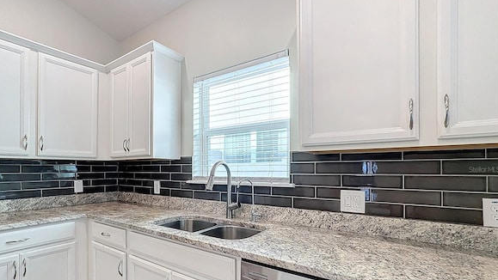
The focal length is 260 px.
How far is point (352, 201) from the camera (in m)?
1.480
